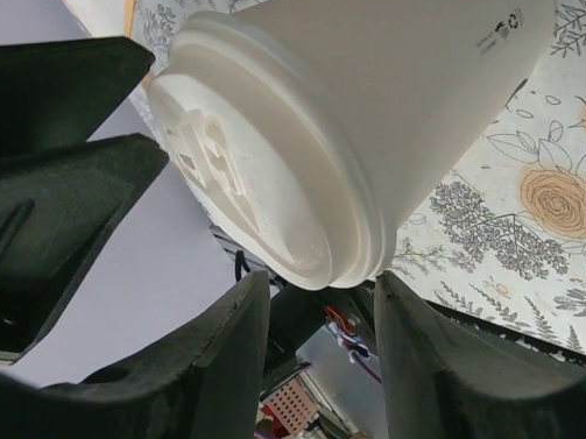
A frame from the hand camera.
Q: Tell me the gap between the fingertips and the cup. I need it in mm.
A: 58 millimeters
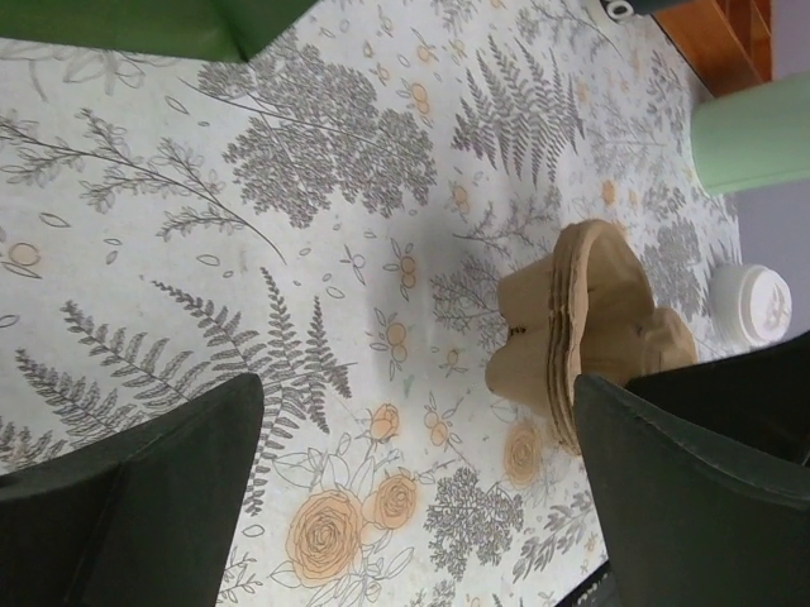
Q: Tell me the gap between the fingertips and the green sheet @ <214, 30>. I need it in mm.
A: 157 millimeters
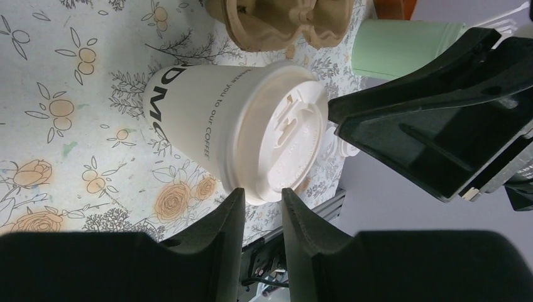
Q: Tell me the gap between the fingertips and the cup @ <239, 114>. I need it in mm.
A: 42 millimeters
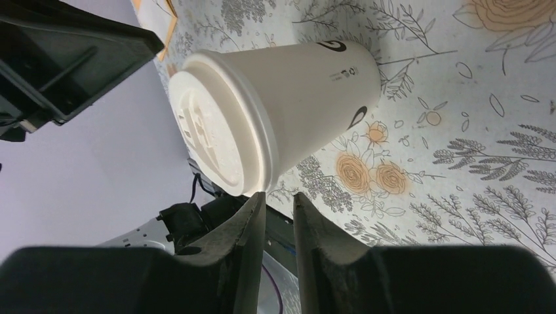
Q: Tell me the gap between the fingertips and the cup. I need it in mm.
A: 48 millimeters
